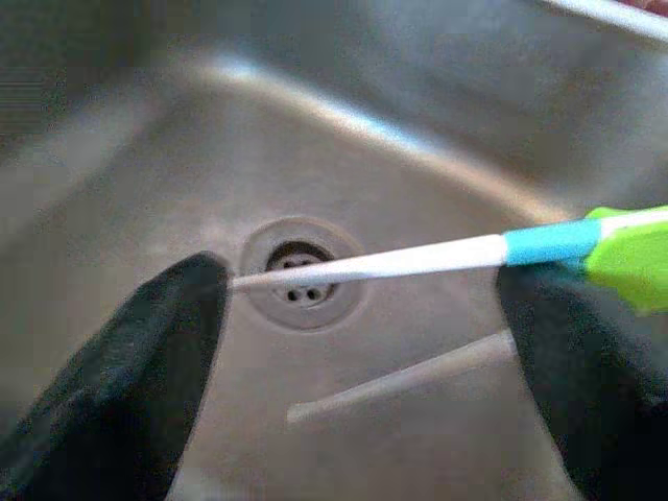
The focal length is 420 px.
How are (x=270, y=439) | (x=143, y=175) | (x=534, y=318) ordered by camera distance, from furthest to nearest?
(x=143, y=175) > (x=270, y=439) > (x=534, y=318)

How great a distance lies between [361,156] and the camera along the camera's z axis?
0.329 m

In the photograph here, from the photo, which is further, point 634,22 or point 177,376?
point 634,22

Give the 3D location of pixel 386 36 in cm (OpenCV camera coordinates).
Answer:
(3.5, -13.9, 27.5)

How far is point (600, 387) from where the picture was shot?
64mm

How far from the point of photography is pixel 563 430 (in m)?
0.074

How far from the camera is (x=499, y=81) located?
0.268m

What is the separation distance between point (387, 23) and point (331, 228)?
0.454ft

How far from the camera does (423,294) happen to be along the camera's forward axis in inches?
11.07

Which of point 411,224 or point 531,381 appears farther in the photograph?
point 411,224

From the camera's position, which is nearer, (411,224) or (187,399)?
(187,399)

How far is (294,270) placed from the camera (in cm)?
11.9

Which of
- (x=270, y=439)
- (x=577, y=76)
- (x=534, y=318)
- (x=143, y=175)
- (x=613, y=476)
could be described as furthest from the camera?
(x=143, y=175)

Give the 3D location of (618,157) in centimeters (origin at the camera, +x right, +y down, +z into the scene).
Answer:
(17.6, -5.5, 25.7)

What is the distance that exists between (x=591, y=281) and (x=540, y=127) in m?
0.234

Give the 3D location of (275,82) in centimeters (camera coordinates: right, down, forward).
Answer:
(-4.6, -12.8, 32.7)

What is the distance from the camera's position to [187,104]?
0.320 m

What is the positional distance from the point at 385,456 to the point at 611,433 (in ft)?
0.591

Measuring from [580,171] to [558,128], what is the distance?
0.106 ft

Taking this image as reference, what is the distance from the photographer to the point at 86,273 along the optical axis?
246mm

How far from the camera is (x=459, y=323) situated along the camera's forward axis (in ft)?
0.896

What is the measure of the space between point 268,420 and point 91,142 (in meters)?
0.215

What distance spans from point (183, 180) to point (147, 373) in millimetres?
247
